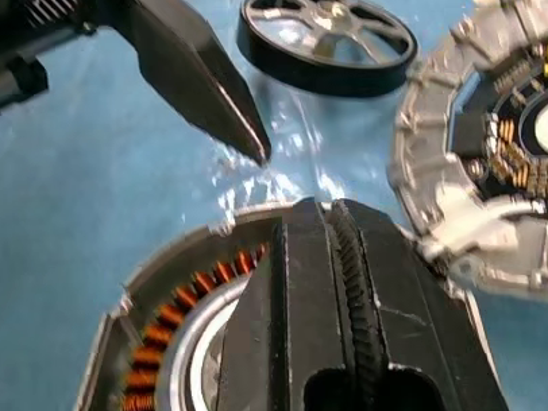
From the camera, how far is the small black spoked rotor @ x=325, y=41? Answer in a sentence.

The camera sees the small black spoked rotor @ x=325, y=41 at a depth of 23.3 centimeters.

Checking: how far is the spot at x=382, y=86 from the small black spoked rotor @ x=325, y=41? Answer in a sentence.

The Euclidean distance from the spot at x=382, y=86 to the small black spoked rotor @ x=325, y=41 measures 3.3 centimeters.

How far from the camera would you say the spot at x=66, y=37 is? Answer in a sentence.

Relative to the camera, the spot at x=66, y=37 sits at a depth of 15.6 centimeters.

